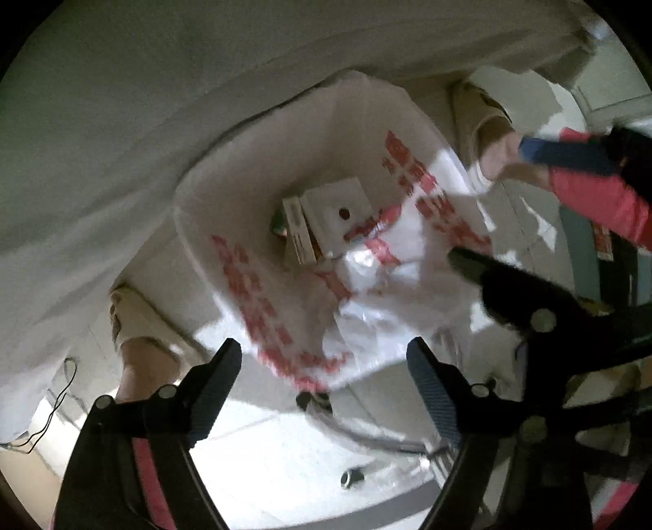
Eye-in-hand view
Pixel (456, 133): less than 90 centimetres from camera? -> Yes.
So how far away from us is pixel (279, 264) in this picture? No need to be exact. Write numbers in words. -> Thirty-four centimetres.
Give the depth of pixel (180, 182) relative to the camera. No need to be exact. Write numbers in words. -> Sixteen centimetres.
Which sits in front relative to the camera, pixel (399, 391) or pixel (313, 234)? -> Pixel (313, 234).
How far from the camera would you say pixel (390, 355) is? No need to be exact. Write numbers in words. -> Twenty centimetres.
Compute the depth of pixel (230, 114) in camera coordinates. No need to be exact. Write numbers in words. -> Eleven centimetres.
